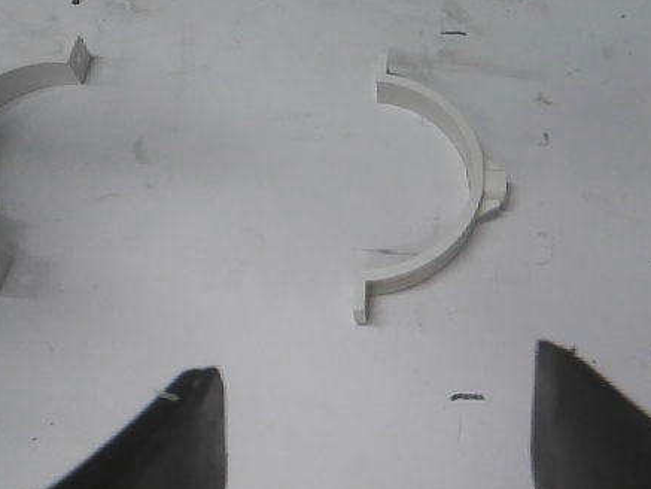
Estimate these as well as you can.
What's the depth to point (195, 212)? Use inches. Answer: About 15.6in.
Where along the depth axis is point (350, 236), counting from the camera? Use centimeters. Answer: About 38.3cm.
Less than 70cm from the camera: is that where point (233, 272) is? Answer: Yes.
